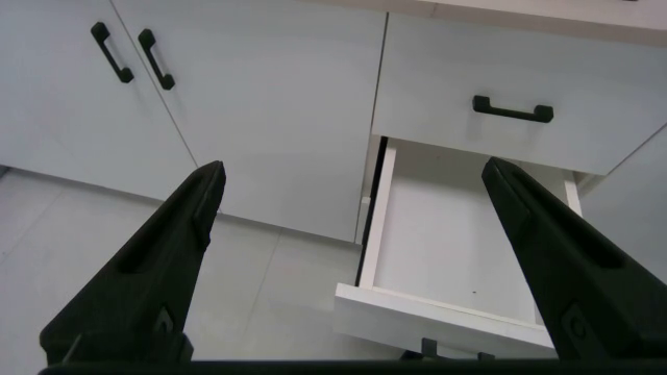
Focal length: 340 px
deeper object, the open drawer at x=458, y=259 vs the point at x=159, y=26:
the open drawer at x=458, y=259
extra depth of the point at x=68, y=90 over the black handle at x=512, y=109:
201 mm
camera depth of the point at x=236, y=331:
892 mm
direct distance the black handle at x=512, y=109–the open drawer at x=458, y=259:
294 mm
which farther the point at x=401, y=308 or the point at x=363, y=348:
the point at x=363, y=348
sensor-to-point at x=48, y=164 distance:
977 mm
dist the point at x=68, y=90 to the point at x=401, y=308:
751 mm
depth at the point at x=350, y=234:
893 mm
